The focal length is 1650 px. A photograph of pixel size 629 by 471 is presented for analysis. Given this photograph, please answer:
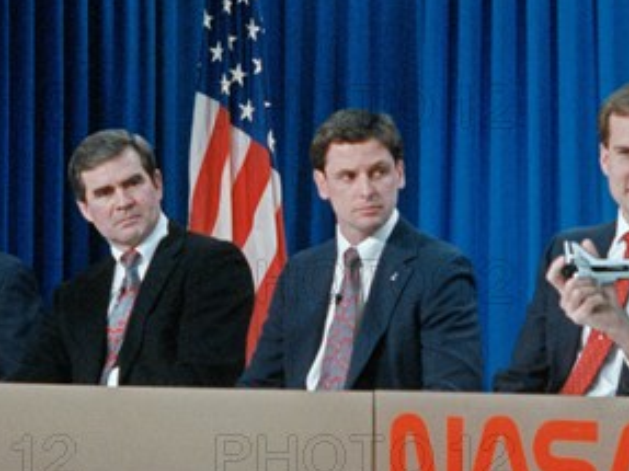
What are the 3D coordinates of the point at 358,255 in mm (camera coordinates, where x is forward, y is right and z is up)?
(3748, 100, -45)

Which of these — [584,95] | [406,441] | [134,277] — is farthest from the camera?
[584,95]

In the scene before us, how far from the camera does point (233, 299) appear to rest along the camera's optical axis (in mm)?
3870

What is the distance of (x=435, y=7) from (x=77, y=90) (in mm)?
1359

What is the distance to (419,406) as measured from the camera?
2.42 meters

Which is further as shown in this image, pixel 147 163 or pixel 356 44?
pixel 356 44

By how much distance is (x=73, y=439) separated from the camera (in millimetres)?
2597

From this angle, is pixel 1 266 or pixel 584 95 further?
pixel 584 95

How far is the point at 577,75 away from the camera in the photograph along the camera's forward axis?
585 centimetres

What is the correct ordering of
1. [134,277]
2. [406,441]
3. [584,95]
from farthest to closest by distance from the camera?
[584,95], [134,277], [406,441]

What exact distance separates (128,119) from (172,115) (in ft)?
0.72

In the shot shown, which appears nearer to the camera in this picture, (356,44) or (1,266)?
(1,266)

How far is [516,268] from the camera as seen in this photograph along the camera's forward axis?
6014 millimetres

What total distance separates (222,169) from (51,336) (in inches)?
81.4

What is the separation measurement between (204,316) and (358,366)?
0.43 meters

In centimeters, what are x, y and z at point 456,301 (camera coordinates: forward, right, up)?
(359, 31, -14)

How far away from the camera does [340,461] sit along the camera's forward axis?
2.47 meters

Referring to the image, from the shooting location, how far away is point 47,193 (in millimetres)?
6097

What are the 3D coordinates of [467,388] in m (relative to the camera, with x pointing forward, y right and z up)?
(3.47, 0.32, -0.32)

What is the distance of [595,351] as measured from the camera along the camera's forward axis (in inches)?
132

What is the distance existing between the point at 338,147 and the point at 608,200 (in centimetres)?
227

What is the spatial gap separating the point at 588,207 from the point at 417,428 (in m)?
3.58

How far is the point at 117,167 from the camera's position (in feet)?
13.0
